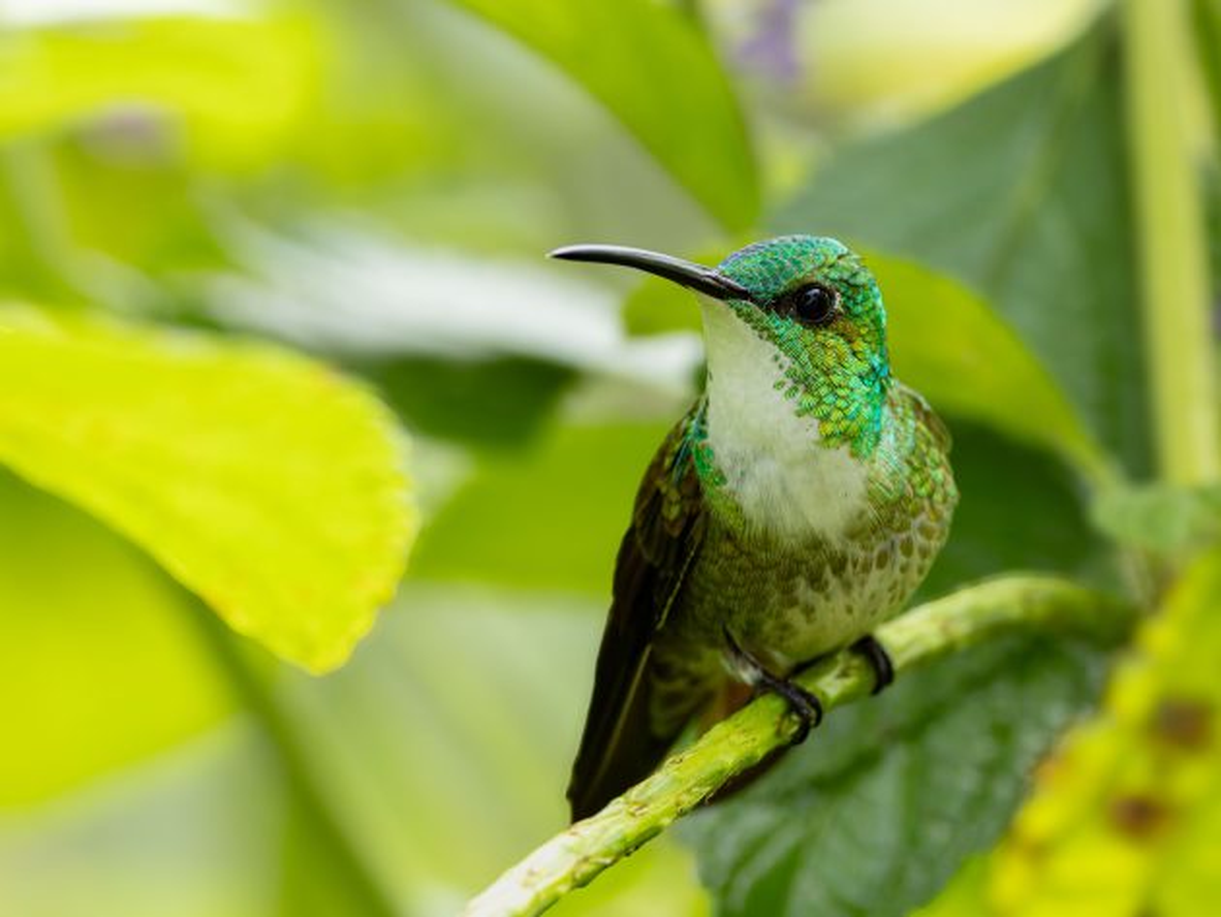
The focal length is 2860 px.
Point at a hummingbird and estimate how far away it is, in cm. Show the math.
Position in the image: (766, 503)
Edges: (580, 817), (853, 252)
Size in the image = sqrt((853 - 580)^2 + (817 - 252)^2) = 627 px
Real size ≈ 6.3 cm
Distance from the camera = focal length * real size / size in the image = 2860 * 6.3 / 627 = 28.7 cm
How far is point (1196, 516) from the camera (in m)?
0.326
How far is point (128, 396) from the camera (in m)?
0.280
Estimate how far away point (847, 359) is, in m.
0.272
